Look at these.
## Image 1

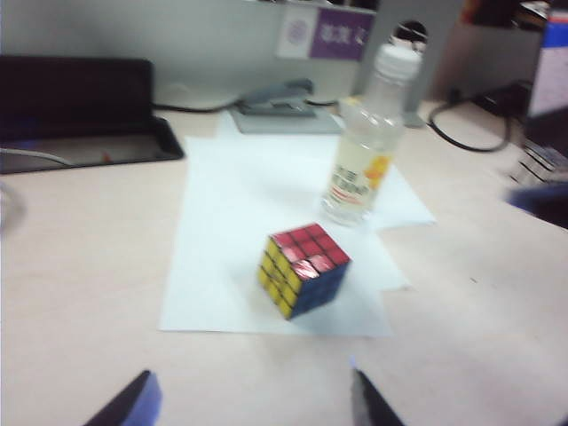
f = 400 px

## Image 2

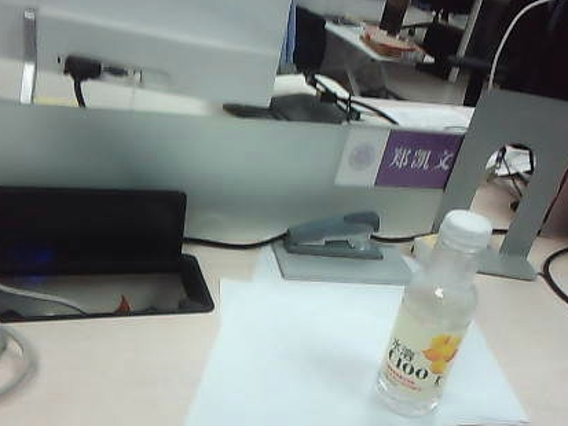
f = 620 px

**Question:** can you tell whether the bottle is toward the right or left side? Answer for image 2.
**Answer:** Right

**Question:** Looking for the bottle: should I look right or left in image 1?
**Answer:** Right

